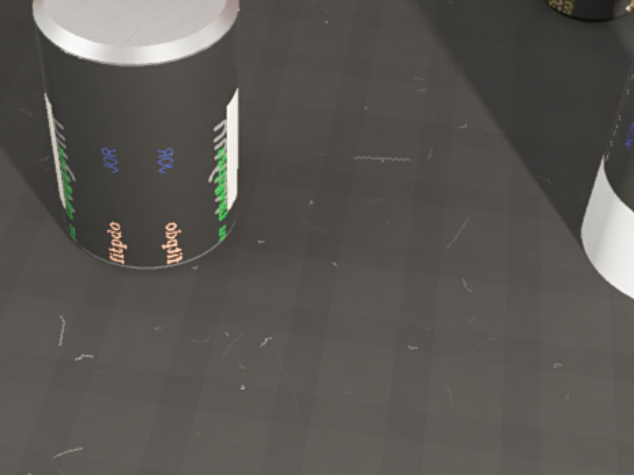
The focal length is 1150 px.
Check whether the distance from the camera to the can located at [142, 101] exceeds 200 mm.
A. No
B. Yes
B.
In this image, which is closer: pixel [106, 64] or pixel [249, 14]?
A. pixel [106, 64]
B. pixel [249, 14]
A.
i need the depth for pixel [117, 237]
A. 740 mm
B. 453 mm
C. 1209 mm
D. 1975 mm
B.
Tell me the distance from the viewpoint to pixel [276, 281].
A. 903 mm
B. 1738 mm
C. 469 mm
C.
closer to camera: pixel [45, 408] or pixel [542, 125]?
A. pixel [542, 125]
B. pixel [45, 408]
B.
What depth does the camera see pixel [242, 51] at?
A. 895 mm
B. 578 mm
B.
how far is the can located at [142, 101] from pixel [542, 125] in real life
A. 108 mm
B. 221 mm
C. 52 mm
B.
